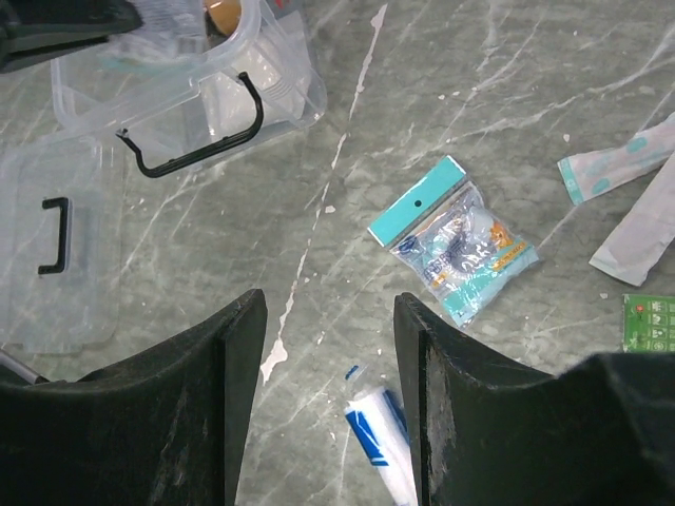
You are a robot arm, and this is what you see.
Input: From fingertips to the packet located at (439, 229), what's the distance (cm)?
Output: Roughly 16.2 centimetres
